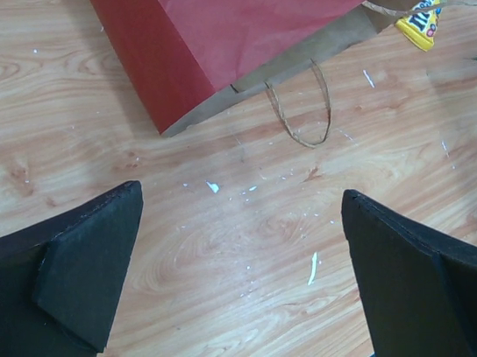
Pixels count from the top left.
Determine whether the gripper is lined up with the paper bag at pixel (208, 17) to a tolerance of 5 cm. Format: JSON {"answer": true}
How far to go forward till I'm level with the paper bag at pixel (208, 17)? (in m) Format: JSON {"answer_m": 0.136}
